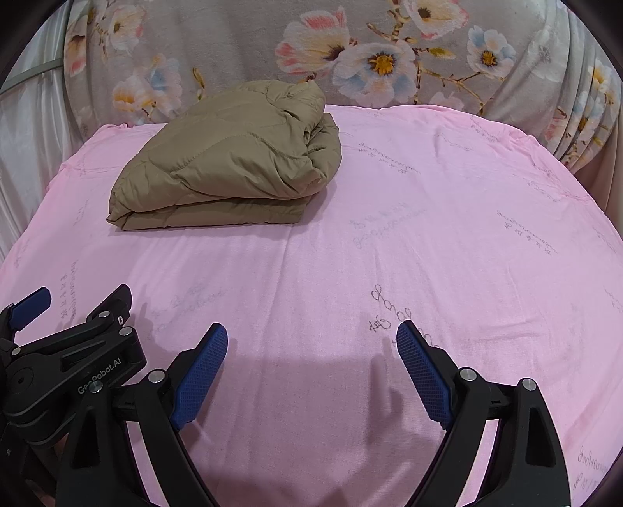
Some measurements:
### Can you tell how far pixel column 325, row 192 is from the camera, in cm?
It's about 25.4 centimeters away.

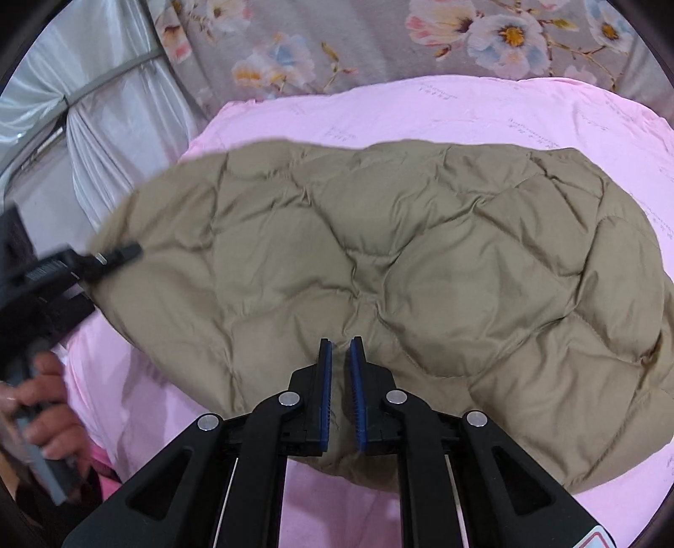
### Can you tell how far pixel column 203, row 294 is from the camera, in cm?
It's about 15.7 centimeters away.

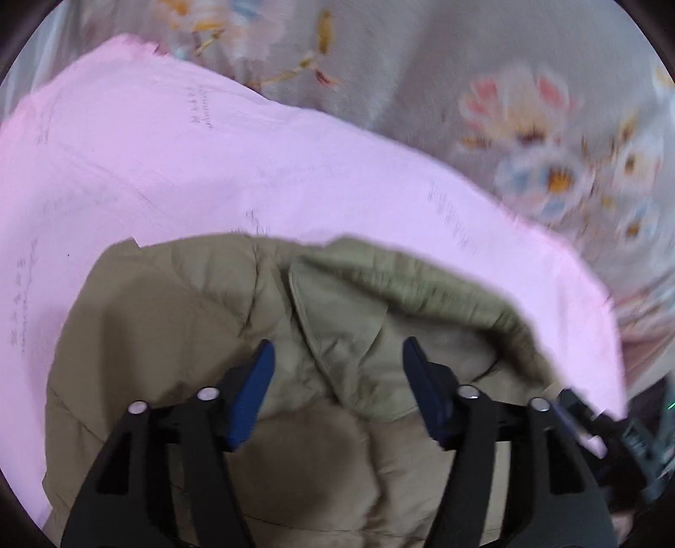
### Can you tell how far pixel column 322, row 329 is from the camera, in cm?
It's about 14.5 centimeters away.

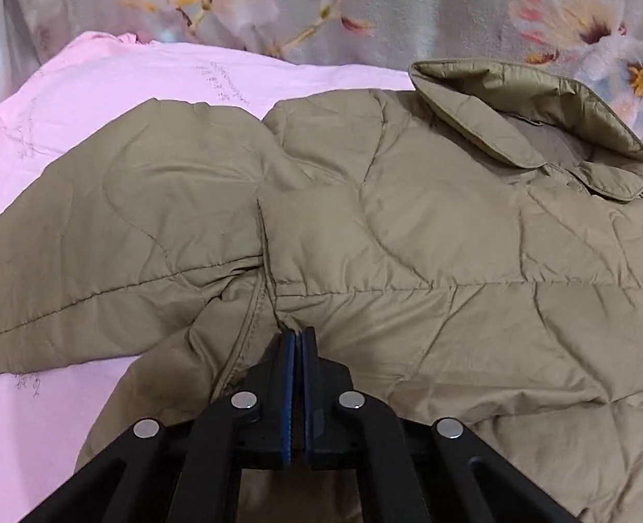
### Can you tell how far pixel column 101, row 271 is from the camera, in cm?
It's about 11.6 centimeters away.

